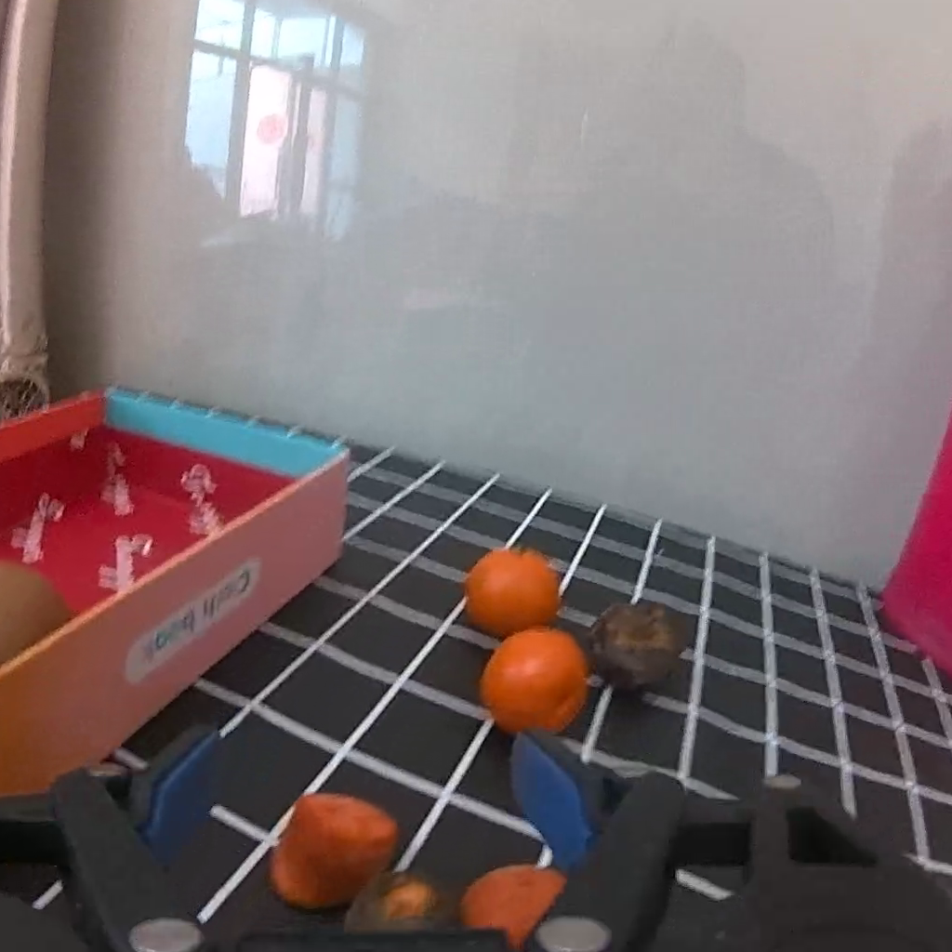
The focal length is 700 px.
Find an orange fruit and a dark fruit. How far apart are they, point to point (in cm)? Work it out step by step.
Orange fruit: pixel (509, 587), depth ≈ 29.3 cm
Dark fruit: pixel (633, 641), depth ≈ 27.8 cm
Offset across the image ≈ 5.6 cm
Depth offset = 29.3 − 27.8 = 1.5 cm
Distance = √(offset across the image² + depth offset²) = √(5.6² + 1.5²) = 5.8 cm
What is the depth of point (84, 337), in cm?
64.8
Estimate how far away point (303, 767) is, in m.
0.23
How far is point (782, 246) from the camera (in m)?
0.36
